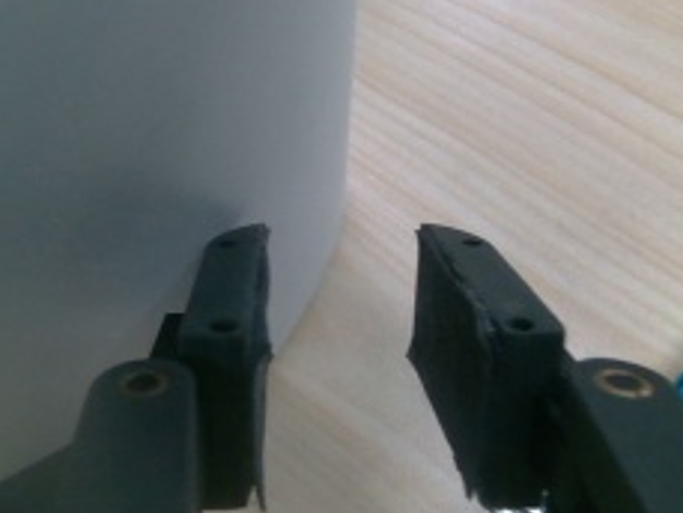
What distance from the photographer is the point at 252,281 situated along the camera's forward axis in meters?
0.087

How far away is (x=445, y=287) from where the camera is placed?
96 millimetres

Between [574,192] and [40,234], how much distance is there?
167 mm

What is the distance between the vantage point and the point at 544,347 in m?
0.080

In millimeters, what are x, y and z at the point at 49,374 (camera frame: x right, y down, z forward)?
(-39, 16, 84)

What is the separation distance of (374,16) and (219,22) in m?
0.174

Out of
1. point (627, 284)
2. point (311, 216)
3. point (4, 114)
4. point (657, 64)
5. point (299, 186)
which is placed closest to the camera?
point (4, 114)

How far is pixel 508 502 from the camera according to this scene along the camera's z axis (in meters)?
0.086

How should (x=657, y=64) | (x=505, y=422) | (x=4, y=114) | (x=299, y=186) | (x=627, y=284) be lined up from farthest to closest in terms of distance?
(x=657, y=64), (x=627, y=284), (x=299, y=186), (x=505, y=422), (x=4, y=114)

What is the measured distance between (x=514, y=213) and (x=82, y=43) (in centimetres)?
15.4

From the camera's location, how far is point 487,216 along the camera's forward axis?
19.7 centimetres

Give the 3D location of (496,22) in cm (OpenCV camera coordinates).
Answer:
(5.6, -8.6, 23.9)

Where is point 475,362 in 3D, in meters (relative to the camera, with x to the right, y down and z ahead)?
(0.017, 0.013, 0.085)

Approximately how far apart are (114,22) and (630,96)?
7.71 inches

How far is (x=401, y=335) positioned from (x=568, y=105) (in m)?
0.100

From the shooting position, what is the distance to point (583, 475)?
2.79 inches

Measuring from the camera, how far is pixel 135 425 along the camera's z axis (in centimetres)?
6.2

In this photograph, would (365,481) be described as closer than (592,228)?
Yes

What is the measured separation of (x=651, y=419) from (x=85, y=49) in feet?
0.231

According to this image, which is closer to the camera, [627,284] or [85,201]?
[85,201]

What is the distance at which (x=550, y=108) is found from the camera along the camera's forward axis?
0.218 m

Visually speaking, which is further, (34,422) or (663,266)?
(663,266)

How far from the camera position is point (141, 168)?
0.266ft
